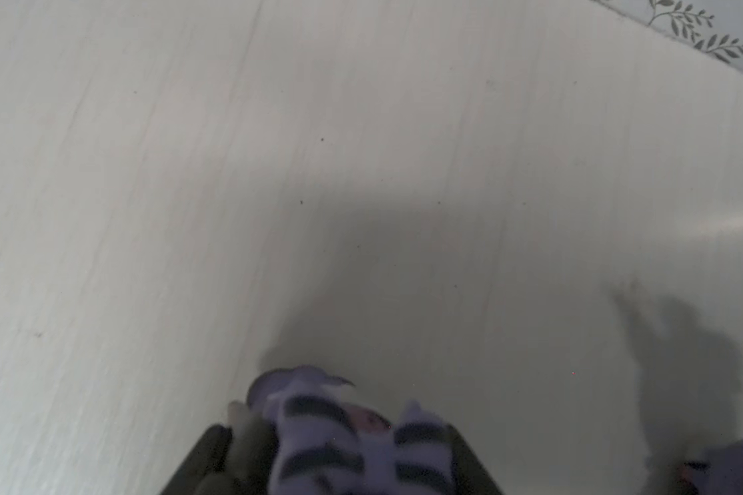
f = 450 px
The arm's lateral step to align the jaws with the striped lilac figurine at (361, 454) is 0.5 centimeters right.
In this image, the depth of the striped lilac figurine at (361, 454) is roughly 6.7 centimeters.
